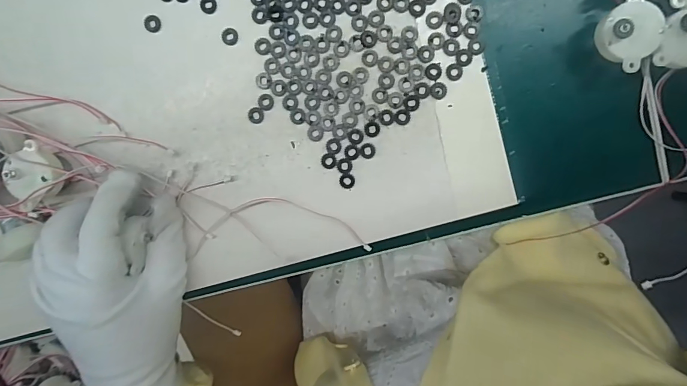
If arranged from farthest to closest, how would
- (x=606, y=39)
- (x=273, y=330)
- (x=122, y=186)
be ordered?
(x=273, y=330) → (x=122, y=186) → (x=606, y=39)

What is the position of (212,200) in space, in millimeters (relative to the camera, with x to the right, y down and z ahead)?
(-90, 5, 281)

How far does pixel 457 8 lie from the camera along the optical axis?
0.25 meters

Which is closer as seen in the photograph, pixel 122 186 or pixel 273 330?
pixel 122 186

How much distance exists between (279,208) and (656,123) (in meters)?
0.25

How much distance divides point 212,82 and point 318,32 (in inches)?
3.09

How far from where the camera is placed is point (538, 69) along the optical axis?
0.849 feet

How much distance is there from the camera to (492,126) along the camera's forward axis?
0.869ft

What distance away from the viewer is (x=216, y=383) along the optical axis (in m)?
0.40

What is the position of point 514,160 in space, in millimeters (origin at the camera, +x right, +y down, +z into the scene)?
(113, -22, 268)

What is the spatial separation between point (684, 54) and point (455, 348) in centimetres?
21.5

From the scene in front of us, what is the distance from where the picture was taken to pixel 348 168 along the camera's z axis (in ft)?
0.89

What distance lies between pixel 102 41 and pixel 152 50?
34 millimetres

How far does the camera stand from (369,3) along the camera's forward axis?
0.26 metres

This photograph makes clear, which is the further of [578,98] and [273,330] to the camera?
[273,330]

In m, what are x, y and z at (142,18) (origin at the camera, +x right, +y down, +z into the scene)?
(-0.131, -0.114, 0.265)

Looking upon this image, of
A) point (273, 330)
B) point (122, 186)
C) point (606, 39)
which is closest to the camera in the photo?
point (606, 39)

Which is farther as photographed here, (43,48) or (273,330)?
(273,330)

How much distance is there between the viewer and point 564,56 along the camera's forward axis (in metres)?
0.26

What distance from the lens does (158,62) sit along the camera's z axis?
0.27m

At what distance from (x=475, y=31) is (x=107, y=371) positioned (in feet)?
1.03

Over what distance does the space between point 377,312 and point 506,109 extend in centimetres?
23.1

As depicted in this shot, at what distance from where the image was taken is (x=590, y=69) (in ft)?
0.85
